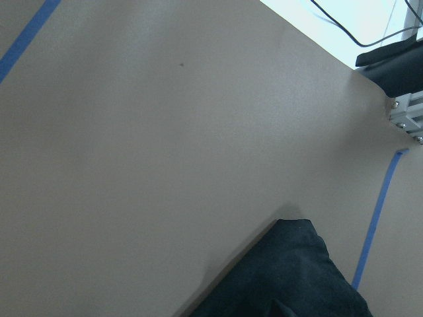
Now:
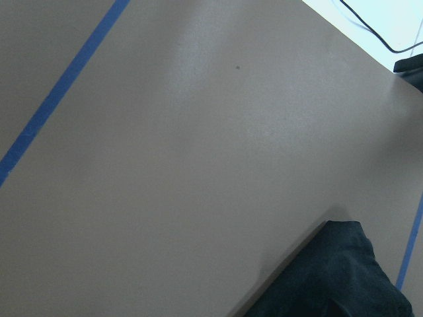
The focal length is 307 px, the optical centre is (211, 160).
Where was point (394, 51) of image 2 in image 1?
[362, 45]
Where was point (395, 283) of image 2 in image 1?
[351, 281]
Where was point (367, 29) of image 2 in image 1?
[333, 23]
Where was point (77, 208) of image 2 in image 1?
[5, 212]
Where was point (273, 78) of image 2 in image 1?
[220, 75]
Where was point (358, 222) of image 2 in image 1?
[308, 221]
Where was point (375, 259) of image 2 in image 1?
[329, 257]
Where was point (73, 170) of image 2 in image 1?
[1, 172]
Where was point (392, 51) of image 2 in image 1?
[360, 45]
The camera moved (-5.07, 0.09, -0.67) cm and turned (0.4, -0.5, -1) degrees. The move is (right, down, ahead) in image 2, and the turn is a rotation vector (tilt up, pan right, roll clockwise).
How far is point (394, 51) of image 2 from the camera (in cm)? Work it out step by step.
In image 1: (362, 45)
Lens distortion: small
Corrected for the turn = (362, 45) rotated by (-0.4, 0.5, 1) degrees = (367, 50)
Shift in x = 367 - 394 = -27 px
Pixels from centre = 367 - 211 = 156 px
Depth = (focal length * move right - pixels from centre * move ahead) / shift = (307 * (-5.07) - 156 * (-0.67)) / (-27) = (-1556.49 - (-104.52)) / (-27) = -1451.97 / (-27) = 53.8 cm
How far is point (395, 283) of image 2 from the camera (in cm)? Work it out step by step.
In image 1: (351, 281)
Lens distortion: small
Corrected for the turn = (351, 281) rotated by (-0.4, 0.5, 1) degrees = (352, 286)
Shift in x = 352 - 395 = -43 px
Pixels from centre = 352 - 211 = 141 px
Depth = (focal length * move right - pixels from centre * move ahead) / shift = (307 * (-5.07) - 141 * (-0.67)) / (-43) = (-1556.49 - (-94.47)) / (-43) = -1462.02 / (-43) = 34.0 cm
